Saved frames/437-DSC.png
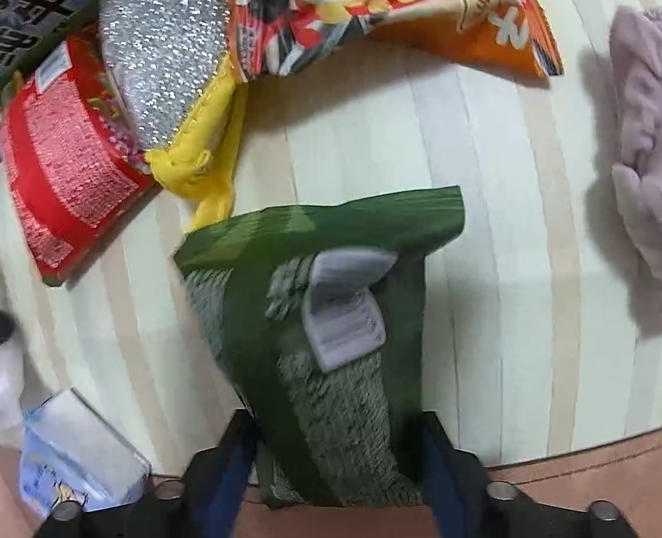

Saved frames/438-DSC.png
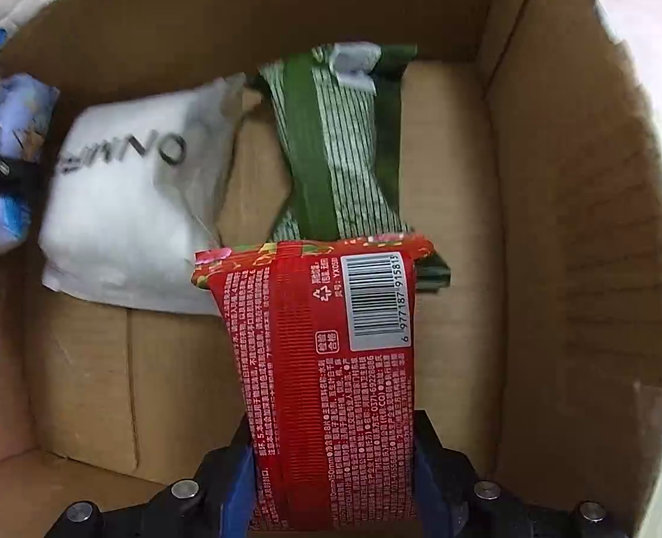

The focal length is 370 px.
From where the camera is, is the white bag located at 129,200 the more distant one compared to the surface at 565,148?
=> Yes.
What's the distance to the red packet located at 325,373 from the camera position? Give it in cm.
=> About 9.1 centimetres.
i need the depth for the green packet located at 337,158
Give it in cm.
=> About 12.3 centimetres.
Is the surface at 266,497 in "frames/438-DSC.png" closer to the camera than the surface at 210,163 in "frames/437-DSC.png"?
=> Yes.
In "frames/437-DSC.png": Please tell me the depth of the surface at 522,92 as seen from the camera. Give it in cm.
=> About 10.8 centimetres.
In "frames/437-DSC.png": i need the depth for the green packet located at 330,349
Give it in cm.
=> About 8.8 centimetres.
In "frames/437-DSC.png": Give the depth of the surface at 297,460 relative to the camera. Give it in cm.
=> About 9.8 centimetres.
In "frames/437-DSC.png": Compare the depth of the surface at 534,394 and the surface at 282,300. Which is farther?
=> The surface at 534,394.
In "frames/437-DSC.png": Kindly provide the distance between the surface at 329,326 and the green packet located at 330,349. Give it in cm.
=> About 0.6 centimetres.
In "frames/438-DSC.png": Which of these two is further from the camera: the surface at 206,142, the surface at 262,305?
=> The surface at 206,142.
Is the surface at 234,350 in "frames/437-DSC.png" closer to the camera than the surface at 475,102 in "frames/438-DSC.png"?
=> Yes.
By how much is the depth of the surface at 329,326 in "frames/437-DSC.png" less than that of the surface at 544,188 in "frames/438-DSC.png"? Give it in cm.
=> 2.6 centimetres.
